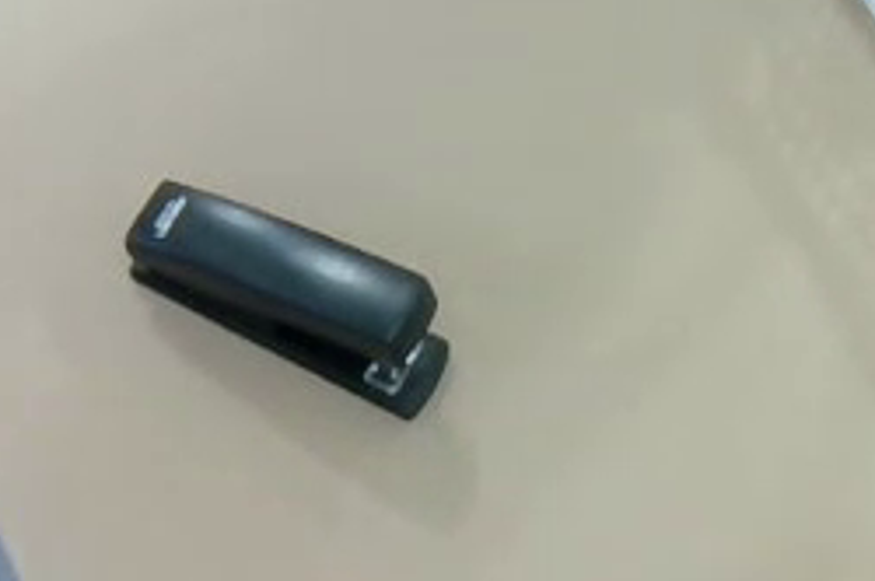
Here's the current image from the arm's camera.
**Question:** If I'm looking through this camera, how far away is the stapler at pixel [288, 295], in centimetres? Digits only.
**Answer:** 40.6

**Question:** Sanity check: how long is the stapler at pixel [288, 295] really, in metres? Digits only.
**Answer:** 0.121

